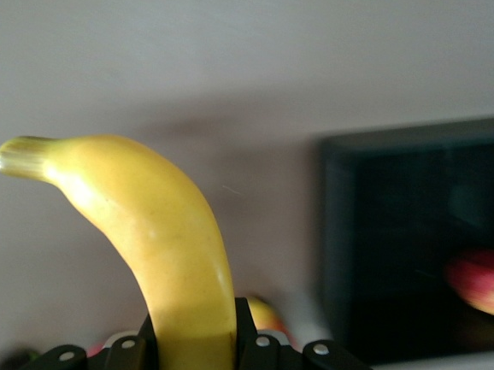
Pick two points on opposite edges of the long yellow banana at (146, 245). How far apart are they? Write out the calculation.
Real span: about 10.6 cm
Opposite edges: (68, 138), (233, 363)
Span in the image = sqrt((233 - 68)^2 + (363 - 138)^2) = 279 px
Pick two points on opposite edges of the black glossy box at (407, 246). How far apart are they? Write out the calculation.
Real span: about 25.5 cm
Opposite edges: (407, 128), (407, 360)
Span in the image = 360 - 128 = 232 px
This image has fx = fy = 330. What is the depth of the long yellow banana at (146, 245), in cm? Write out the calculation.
Depth = focal length * real span / span in the image = 330 * 10.6 / 279 = 12.5 cm
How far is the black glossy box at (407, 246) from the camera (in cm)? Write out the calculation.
Depth = focal length * real span / span in the image = 330 * 25.5 / 232 = 36.3 cm
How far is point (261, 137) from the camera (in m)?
0.345
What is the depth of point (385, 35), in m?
0.313
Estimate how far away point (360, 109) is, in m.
0.340
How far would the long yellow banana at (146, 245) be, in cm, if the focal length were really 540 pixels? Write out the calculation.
Depth = focal length * real span / span in the image = 540 * 10.6 / 279 = 20.5 cm
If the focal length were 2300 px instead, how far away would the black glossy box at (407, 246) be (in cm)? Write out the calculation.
Depth = focal length * real span / span in the image = 2300 * 25.5 / 232 = 252.8 cm
